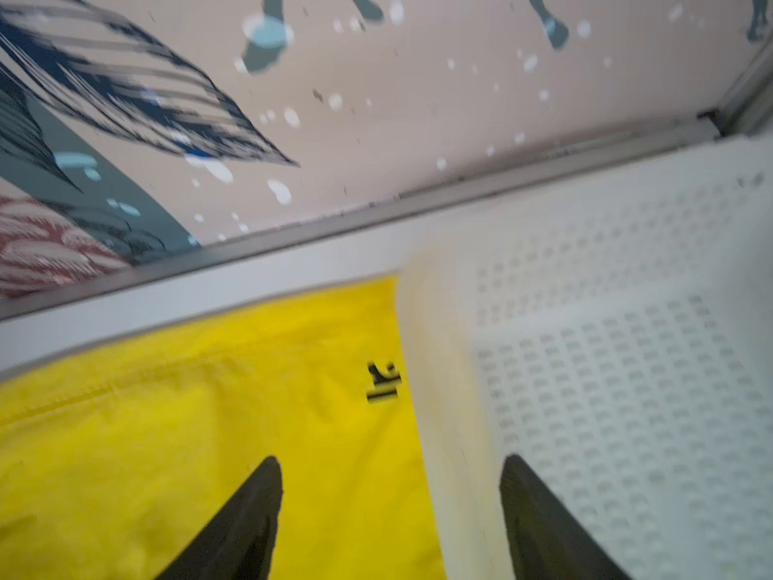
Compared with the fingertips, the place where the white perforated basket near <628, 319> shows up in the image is higher.
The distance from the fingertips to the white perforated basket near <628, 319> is 24 cm.
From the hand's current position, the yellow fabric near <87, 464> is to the left.
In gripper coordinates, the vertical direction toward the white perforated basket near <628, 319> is down.
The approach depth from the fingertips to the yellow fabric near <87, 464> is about 12 cm.
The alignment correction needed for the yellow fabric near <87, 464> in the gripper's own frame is 25 cm left and 16 cm down.
